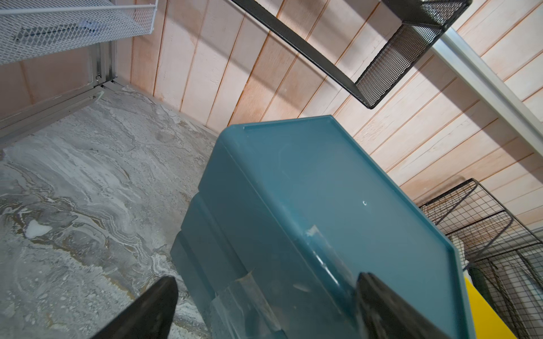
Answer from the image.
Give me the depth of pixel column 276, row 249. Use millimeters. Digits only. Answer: 118
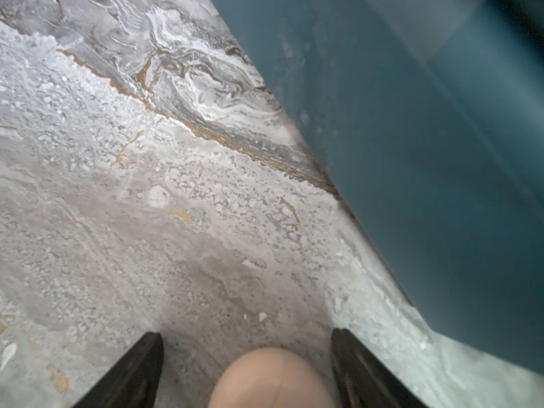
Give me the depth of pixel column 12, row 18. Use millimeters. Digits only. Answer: 110
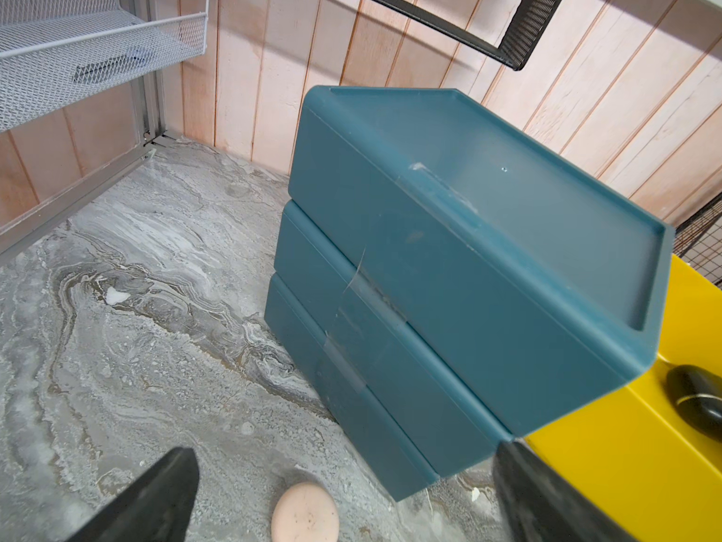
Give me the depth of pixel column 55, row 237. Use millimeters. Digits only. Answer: 314
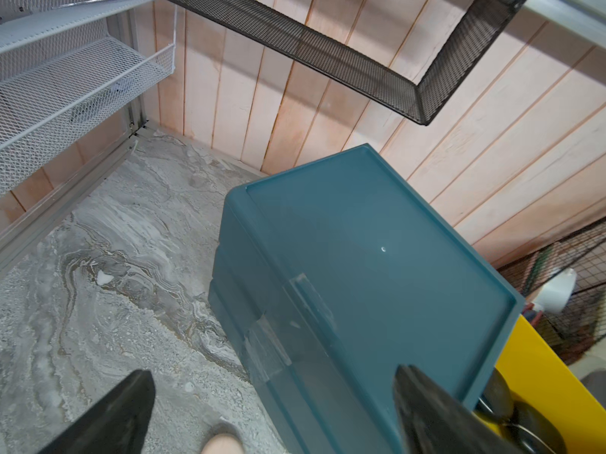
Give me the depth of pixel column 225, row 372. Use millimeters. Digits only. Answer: 314
